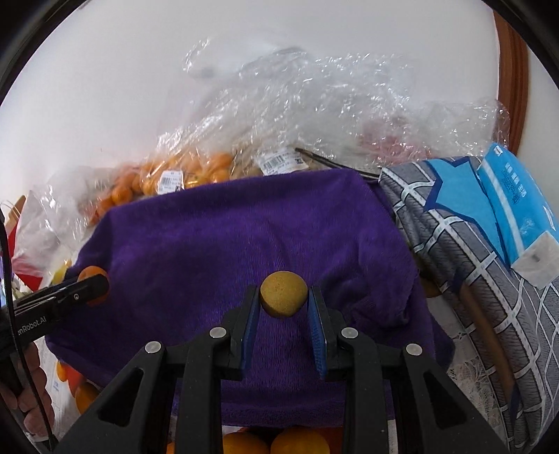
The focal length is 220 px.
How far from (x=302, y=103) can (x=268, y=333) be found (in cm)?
27.9

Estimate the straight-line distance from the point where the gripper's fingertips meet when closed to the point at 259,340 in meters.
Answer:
0.039

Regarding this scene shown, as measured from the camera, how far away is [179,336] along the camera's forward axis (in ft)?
0.465

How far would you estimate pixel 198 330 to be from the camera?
0.144 meters

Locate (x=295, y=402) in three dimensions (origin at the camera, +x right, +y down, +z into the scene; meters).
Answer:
(0.007, 0.101, 0.103)

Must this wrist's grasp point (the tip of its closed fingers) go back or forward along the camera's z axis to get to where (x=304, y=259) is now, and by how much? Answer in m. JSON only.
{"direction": "forward", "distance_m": 0.048}

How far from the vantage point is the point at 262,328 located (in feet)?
0.462

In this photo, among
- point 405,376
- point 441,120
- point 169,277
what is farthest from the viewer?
point 441,120

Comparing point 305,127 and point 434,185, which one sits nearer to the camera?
point 434,185

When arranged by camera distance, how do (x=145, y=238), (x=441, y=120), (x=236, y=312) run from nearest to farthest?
1. (x=236, y=312)
2. (x=145, y=238)
3. (x=441, y=120)

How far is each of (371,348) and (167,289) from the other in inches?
6.89

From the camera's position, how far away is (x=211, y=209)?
22.9cm

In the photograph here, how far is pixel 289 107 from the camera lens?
257 mm

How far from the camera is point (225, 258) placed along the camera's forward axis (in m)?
0.190

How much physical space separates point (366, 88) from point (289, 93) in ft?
0.368

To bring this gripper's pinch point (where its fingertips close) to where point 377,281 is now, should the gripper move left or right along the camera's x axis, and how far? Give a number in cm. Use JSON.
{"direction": "right", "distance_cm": 6.3}

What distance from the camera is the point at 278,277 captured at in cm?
11.6

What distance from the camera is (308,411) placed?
0.077 meters

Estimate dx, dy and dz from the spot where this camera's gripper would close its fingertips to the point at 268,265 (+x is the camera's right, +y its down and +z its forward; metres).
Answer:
(-0.014, -0.013, 0.049)

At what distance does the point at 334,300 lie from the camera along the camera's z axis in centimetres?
14.7

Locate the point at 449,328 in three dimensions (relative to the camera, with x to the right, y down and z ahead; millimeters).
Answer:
(128, 70, 118)

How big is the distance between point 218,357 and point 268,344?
0.074m

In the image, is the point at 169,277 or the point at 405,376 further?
the point at 169,277

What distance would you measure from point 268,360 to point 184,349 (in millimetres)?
73

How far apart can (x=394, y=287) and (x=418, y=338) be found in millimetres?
36

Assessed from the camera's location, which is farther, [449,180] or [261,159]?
[261,159]

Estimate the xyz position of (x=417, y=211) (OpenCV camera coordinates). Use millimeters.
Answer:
(105, -20, 146)
